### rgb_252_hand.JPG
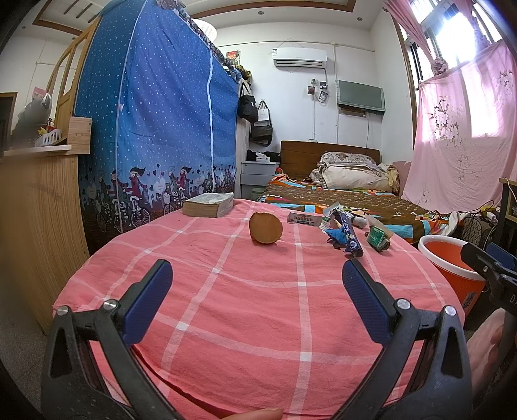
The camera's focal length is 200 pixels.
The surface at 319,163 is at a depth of 220.8 cm.
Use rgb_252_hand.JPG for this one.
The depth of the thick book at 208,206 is 43.3 cm.
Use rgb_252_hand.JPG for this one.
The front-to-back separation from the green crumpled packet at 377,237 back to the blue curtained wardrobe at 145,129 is 43.9 cm.
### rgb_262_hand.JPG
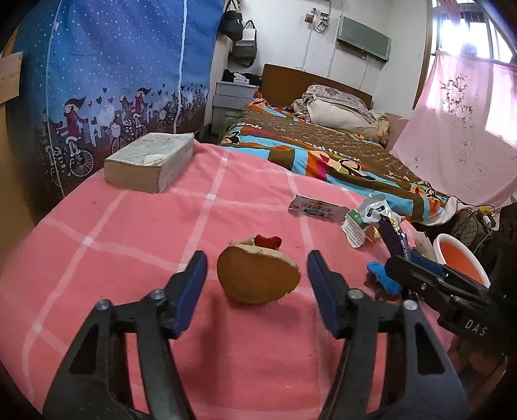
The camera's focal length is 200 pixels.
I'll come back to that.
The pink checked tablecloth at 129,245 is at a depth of 14.5 cm.
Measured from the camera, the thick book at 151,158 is 20.9 cm away.
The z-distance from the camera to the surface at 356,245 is 19.6 cm.
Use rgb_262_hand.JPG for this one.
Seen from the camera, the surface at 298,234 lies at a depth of 19.7 cm.
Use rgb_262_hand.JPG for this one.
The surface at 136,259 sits 13.7 cm from the camera.
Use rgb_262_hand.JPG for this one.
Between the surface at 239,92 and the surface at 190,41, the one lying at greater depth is the surface at 239,92.
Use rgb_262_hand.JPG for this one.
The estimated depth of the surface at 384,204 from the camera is 18.3 cm.
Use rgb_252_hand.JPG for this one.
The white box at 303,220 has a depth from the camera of 41.0 cm.
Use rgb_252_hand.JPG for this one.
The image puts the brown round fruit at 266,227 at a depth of 30.2 cm.
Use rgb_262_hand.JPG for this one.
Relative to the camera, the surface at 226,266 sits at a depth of 11.3 cm.
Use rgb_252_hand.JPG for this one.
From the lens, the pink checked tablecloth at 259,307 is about 18.1 cm away.
